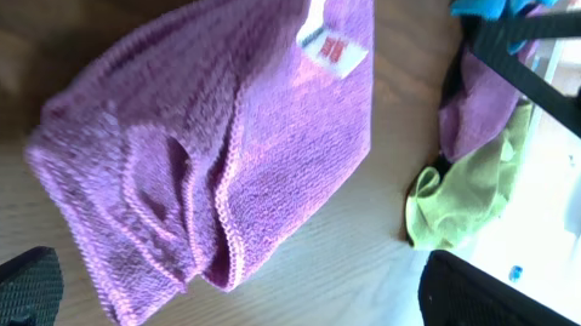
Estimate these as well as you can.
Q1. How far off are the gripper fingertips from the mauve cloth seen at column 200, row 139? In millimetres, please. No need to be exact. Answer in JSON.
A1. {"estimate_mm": 33}

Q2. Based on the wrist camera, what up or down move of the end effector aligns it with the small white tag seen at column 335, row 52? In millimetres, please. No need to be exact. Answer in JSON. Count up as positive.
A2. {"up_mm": 35}

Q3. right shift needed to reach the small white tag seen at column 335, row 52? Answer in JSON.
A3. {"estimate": true}

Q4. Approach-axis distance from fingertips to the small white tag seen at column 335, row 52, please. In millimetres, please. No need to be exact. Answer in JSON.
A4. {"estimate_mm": 67}

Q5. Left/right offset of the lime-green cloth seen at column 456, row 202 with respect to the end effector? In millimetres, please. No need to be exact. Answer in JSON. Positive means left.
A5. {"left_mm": -235}

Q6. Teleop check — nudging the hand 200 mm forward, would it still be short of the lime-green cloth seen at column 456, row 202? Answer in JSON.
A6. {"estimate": true}

